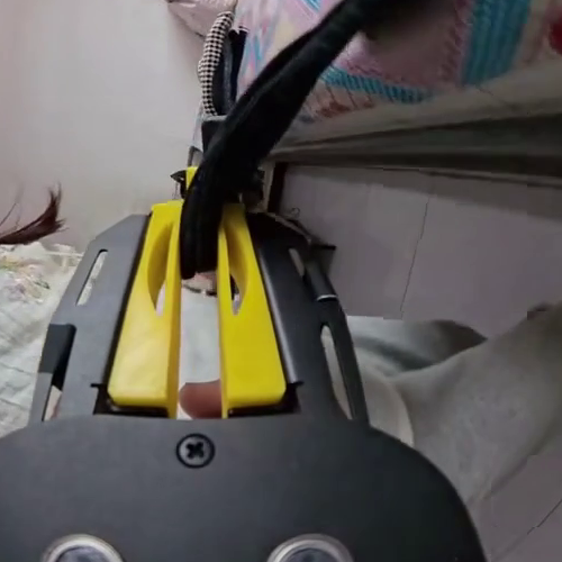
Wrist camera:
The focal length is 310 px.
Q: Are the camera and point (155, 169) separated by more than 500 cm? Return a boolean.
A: False
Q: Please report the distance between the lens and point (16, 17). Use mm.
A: About 1248 mm.
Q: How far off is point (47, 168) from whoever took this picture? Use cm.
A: About 193.4 cm.
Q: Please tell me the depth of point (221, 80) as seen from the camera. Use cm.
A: About 110.1 cm.
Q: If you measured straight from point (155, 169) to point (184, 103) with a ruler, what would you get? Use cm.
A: About 57.7 cm.
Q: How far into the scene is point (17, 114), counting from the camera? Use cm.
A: About 163.7 cm.
